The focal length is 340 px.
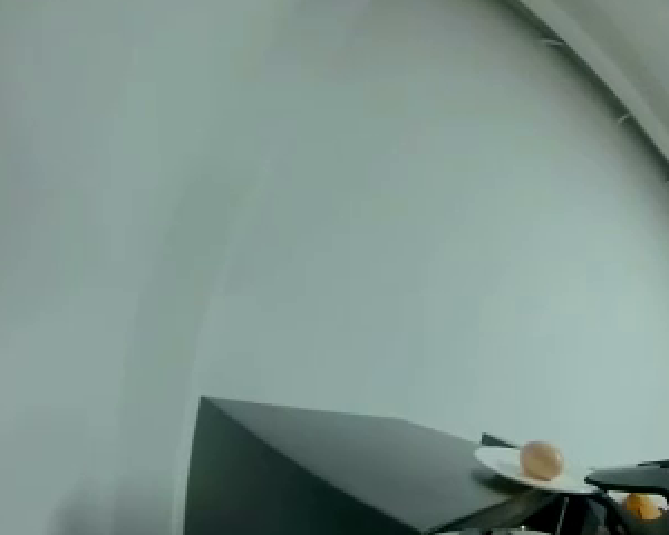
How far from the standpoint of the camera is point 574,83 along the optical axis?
1.378m

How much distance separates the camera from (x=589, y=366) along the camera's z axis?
111.7cm

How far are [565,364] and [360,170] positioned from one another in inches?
41.79

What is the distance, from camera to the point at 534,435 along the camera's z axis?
1.017 metres

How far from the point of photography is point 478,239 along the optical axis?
1118 millimetres

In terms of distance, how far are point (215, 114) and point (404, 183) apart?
1.890 feet

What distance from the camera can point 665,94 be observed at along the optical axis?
4.242ft

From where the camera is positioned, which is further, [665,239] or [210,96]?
[665,239]

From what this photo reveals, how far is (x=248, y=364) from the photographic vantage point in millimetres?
917

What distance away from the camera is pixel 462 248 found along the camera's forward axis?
1.098 metres

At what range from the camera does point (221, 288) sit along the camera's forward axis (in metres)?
0.942

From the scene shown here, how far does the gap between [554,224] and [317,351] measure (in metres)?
1.041

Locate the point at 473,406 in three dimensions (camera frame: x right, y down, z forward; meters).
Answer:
(0.448, 0.463, 1.001)

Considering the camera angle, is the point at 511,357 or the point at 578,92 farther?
the point at 578,92

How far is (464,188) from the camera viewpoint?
3.750 feet

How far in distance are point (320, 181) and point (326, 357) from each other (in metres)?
0.496

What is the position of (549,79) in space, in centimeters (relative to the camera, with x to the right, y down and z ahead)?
(88.2, -94.9, 134.2)

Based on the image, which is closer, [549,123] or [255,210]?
[255,210]

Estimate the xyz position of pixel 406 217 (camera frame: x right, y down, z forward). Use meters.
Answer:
(0.216, -0.161, 1.077)

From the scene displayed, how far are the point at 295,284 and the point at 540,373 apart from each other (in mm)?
938

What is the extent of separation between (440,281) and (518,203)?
18.51 inches
